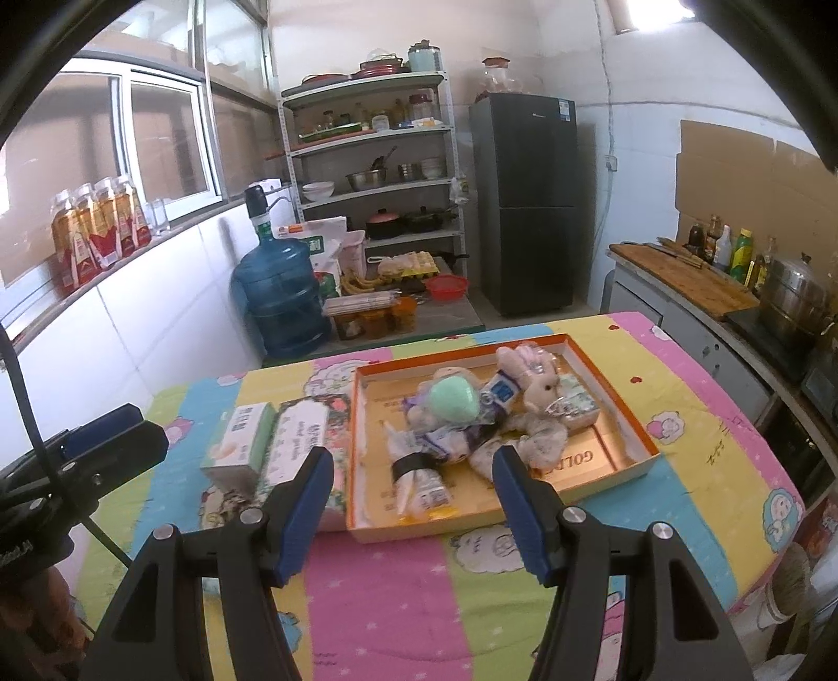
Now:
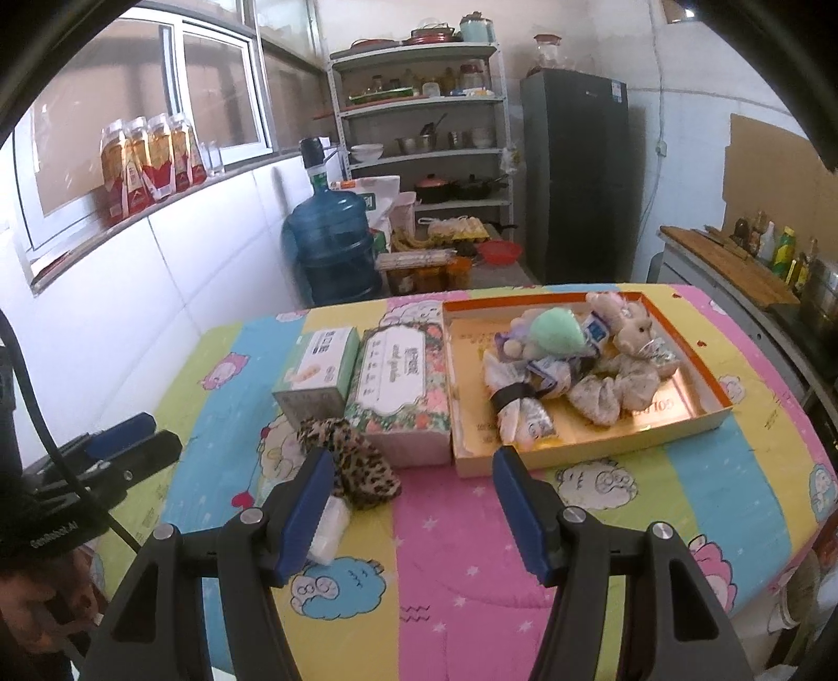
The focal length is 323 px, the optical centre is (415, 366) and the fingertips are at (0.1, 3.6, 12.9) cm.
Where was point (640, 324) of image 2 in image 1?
[546, 382]
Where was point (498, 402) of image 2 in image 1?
[397, 471]
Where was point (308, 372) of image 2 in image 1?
[227, 449]
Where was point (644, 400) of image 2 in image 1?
[550, 461]
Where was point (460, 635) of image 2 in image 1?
[363, 678]
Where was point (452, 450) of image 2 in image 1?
[346, 524]
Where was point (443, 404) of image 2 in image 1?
[338, 480]
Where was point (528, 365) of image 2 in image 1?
[423, 436]
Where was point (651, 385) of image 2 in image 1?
[557, 446]
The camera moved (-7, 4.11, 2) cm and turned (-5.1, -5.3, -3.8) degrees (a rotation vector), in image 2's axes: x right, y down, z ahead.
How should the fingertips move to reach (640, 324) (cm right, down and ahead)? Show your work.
Match in image 1: (546, 382)
Lens distortion: too large to triangulate
Depth ≈ 26.0 cm
Right of the camera ≈ 22.2 cm
Down from the camera ≈ -4.1 cm
Offset = (right, down, depth) − fingertips = (22.2, -4.1, 26.0) − (0.1, 3.6, 12.9) = (22.1, -7.7, 13.1) cm
Between the fingers? no
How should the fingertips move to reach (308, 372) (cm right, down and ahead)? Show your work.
Match in image 1: (227, 449)
Lens distortion: too large to triangulate
Depth ≈ 27.8 cm
Right of the camera ≈ -9.6 cm
Down from the camera ≈ 0.5 cm
Offset = (right, down, depth) − fingertips = (-9.6, 0.5, 27.8) − (0.1, 3.6, 12.9) = (-9.7, -3.1, 14.9) cm
Between the fingers? no
